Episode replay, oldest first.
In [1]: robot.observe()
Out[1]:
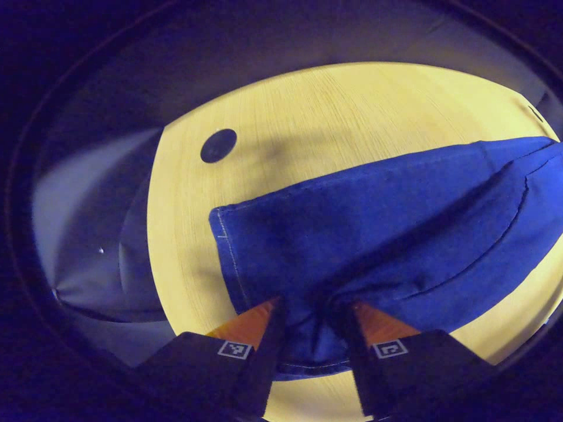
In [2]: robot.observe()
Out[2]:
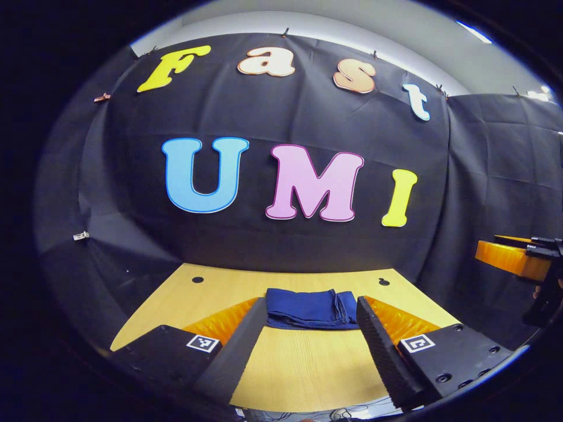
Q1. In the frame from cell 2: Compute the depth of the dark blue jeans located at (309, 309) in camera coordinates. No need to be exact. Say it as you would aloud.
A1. Five hundred seventy-two millimetres.

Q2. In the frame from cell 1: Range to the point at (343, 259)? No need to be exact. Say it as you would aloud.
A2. One hundred twenty-eight millimetres.

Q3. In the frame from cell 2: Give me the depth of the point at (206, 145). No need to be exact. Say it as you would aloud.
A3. Six hundred forty-five millimetres.

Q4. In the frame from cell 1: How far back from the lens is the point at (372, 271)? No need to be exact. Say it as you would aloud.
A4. One hundred eighteen millimetres.

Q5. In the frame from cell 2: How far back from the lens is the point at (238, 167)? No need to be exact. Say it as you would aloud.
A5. Six hundred seventy-seven millimetres.

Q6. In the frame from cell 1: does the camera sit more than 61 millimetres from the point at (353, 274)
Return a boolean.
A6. True

